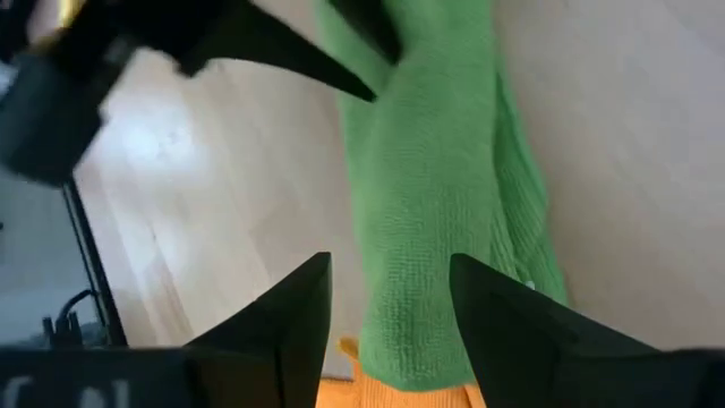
The Euclidean distance from the gripper fingertips to the green towel at (x=449, y=193) is 4.6cm.
